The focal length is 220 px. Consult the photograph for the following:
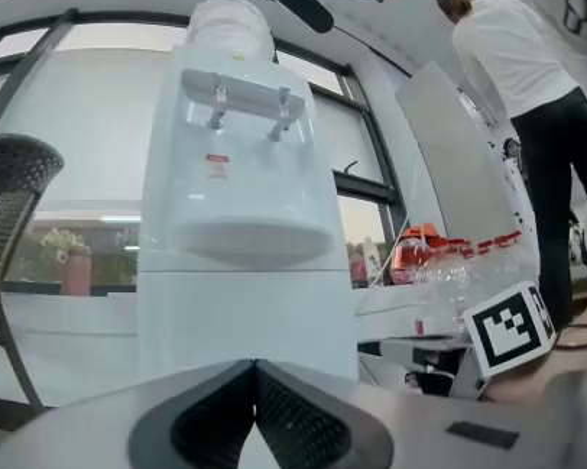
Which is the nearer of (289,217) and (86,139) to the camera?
(289,217)

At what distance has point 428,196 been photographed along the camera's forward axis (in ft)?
4.556

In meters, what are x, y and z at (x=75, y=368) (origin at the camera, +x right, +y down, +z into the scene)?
(-0.490, 0.308, 0.293)

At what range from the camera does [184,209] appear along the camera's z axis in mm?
257

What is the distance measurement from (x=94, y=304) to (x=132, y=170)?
70.6 cm

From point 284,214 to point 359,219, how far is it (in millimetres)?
1254

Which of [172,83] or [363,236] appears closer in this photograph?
[172,83]

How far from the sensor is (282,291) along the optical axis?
0.269 m

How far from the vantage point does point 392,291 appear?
870 millimetres

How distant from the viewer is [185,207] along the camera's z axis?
10.23 inches

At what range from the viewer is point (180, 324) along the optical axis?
0.194 metres

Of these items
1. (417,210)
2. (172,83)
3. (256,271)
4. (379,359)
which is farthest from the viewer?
(417,210)

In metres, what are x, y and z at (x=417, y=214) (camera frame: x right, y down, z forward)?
(0.843, -0.140, 1.447)

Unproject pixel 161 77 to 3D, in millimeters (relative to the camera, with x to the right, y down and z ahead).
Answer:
(-751, -988, 1033)

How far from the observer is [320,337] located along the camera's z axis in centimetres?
27.7

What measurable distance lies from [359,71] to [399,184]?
1.289 metres

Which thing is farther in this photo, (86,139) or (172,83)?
(86,139)

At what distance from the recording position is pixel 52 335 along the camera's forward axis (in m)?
0.286

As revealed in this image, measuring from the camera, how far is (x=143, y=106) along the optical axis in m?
0.930

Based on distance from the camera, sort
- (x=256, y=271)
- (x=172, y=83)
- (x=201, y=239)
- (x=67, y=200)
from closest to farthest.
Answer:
(x=201, y=239), (x=256, y=271), (x=172, y=83), (x=67, y=200)

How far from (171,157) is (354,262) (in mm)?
1236

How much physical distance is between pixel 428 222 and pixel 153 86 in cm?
187.6

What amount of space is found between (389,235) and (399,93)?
113.8cm
